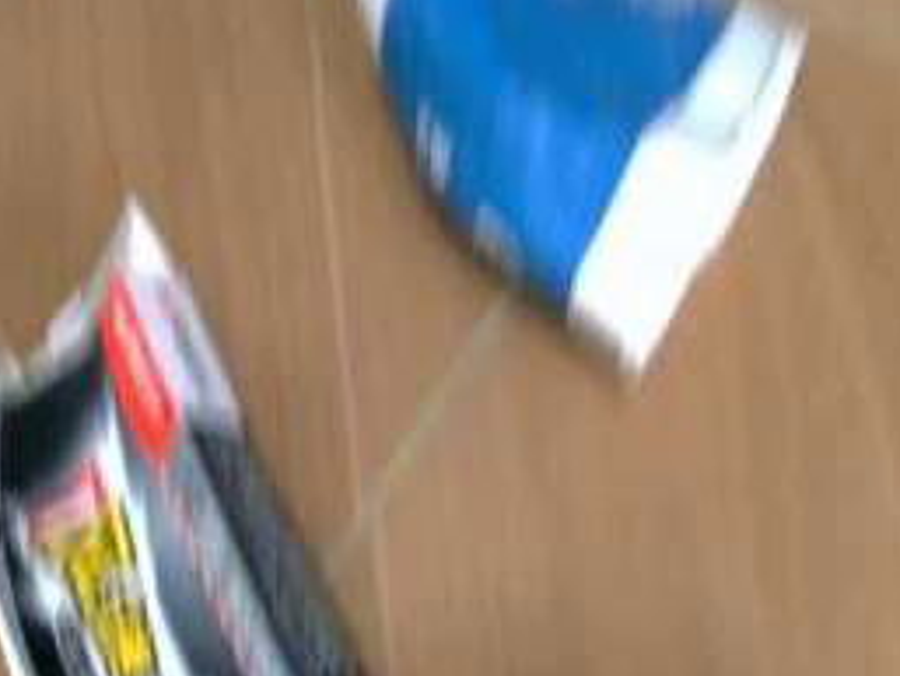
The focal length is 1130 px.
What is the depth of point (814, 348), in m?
0.334
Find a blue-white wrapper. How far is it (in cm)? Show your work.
Pixel: (569, 82)
Edges: (358, 2), (738, 212)
Span in pixels = sqrt((738 - 358)**2 + (212 - 2)**2) = 434 px
Physical span ~ 11.8 cm
Distance = focal length * physical span / span in pixels = 1130 * 11.8 / 434 = 30.7 cm
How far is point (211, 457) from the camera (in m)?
0.303
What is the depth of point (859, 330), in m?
0.334
